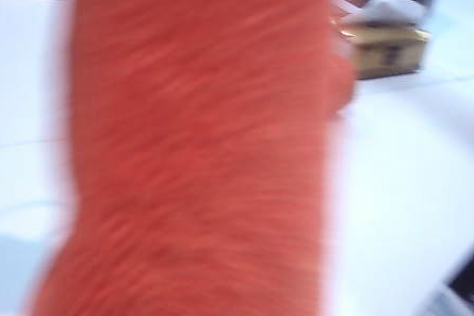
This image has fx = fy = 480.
Q1. the tissue box how wide
Give it in centimeters.
A1. 6.6 cm

Q2. What's the distance from my viewpoint to the tissue box? Give it in centimeters.
A2. 67.5 cm

